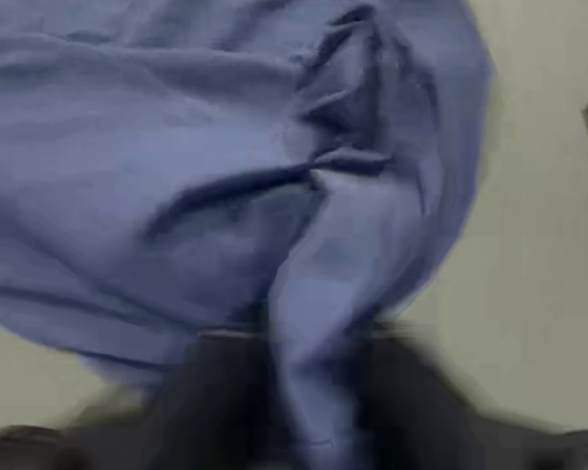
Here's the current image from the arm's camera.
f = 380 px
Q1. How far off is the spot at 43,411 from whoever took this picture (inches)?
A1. roughly 4.1 inches

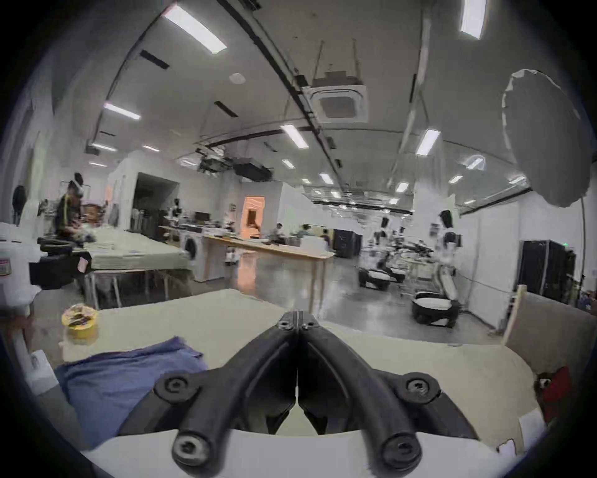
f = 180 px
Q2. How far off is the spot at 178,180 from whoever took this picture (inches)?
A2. roughly 225.7 inches

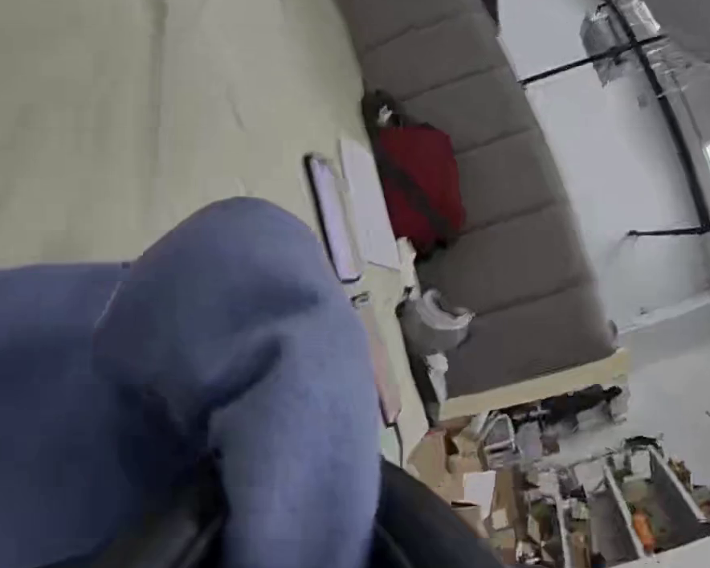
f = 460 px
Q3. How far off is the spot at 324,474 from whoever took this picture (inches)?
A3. roughly 3.0 inches

